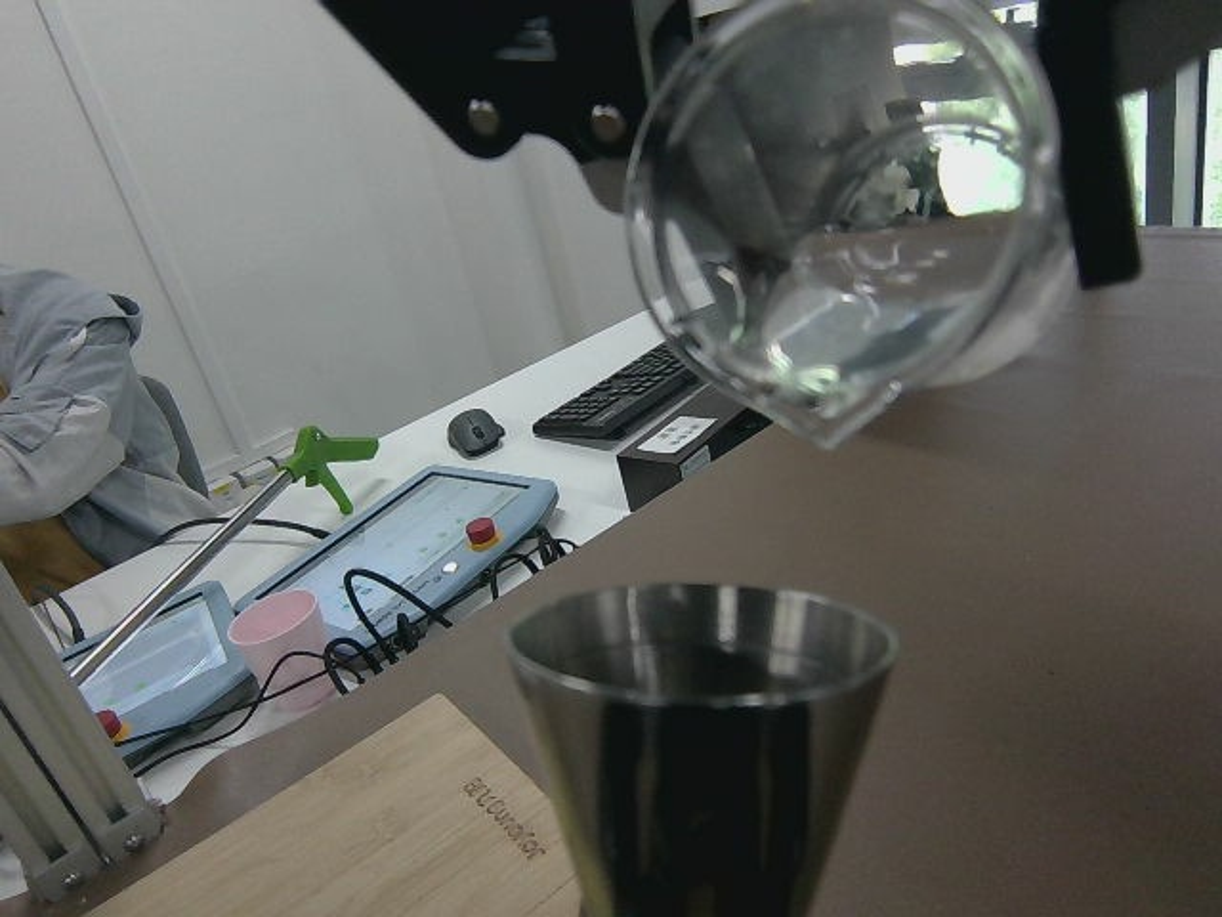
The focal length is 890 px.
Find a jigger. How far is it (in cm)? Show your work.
Position in the image: (699, 767)
Endpoints: (537, 749), (863, 749)
Apparent size = 863 - 537 = 326 px
Real size: about 3.7 cm
Depth = focal length * real size / apparent size = 890 * 3.7 / 326 = 10.1 cm
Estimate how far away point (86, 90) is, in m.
2.028
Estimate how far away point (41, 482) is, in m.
1.040
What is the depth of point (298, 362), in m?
2.474
